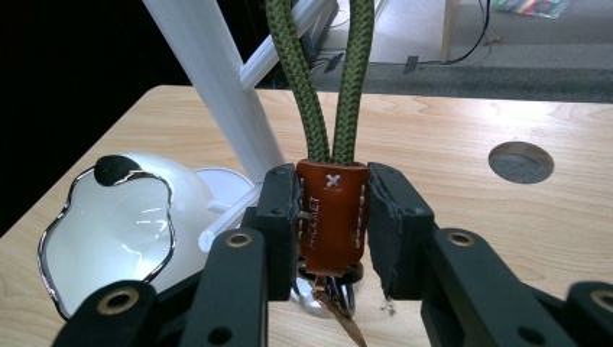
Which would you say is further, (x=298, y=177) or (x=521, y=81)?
(x=521, y=81)

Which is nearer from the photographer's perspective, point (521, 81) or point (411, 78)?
point (521, 81)

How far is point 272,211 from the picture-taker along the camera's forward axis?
0.08 metres

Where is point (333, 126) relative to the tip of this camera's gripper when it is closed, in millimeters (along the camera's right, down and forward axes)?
(23, -61, 255)

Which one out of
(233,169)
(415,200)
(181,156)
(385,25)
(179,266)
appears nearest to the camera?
(415,200)

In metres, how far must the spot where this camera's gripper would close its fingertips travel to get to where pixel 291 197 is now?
0.03

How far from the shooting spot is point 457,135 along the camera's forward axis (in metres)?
0.31

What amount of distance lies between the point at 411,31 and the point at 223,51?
174.5cm

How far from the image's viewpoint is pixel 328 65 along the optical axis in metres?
1.60

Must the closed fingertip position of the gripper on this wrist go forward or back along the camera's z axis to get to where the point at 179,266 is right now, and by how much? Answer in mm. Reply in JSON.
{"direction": "forward", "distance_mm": 91}

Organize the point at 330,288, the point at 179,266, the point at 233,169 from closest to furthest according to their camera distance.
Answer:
1. the point at 330,288
2. the point at 179,266
3. the point at 233,169

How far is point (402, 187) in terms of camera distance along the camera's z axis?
0.09 m

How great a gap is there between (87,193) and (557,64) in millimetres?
1551

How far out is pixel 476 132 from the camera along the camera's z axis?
1.017 feet

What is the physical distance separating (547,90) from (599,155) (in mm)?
1115

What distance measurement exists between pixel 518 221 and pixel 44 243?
1.209 feet

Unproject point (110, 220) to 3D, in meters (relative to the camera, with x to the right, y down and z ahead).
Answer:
(-0.171, 0.042, 0.274)

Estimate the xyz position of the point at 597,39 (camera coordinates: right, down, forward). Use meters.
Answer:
(1.148, -0.525, 1.231)

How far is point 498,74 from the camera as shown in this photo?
1.25 m

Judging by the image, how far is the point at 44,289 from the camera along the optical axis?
0.32 meters

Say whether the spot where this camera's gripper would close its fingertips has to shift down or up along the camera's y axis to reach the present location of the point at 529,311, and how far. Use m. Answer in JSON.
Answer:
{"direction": "down", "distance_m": 0.016}

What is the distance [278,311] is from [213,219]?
9.0cm

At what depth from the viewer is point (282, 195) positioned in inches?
3.25

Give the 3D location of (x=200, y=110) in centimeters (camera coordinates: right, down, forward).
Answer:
(-15.4, -9.2, 46.0)

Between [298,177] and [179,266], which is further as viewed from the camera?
[179,266]

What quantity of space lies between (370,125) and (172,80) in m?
1.10

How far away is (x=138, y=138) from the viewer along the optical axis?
458 mm
